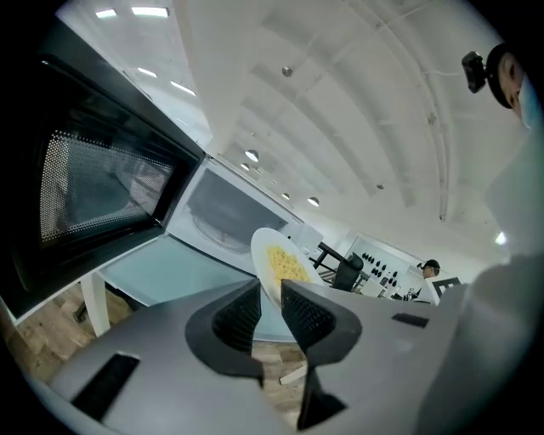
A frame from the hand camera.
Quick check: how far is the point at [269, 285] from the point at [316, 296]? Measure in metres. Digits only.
0.05
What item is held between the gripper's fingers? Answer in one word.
Plate
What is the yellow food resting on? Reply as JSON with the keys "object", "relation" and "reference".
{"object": "yellow food", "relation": "on", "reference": "white plate"}
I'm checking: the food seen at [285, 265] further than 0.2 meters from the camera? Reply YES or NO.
NO.
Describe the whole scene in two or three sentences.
A gripper with black fingers holds a white plate of yellow food near an open microwave on a pale table. Behind it is a bright white room with a ribbed ceiling, hanging lamps, a dark chair and a person in a dark cap. Part of another person's head, with a dark device on it, shows at the upper right.
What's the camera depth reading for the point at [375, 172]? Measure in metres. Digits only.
3.03
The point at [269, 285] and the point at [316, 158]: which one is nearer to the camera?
point at [269, 285]
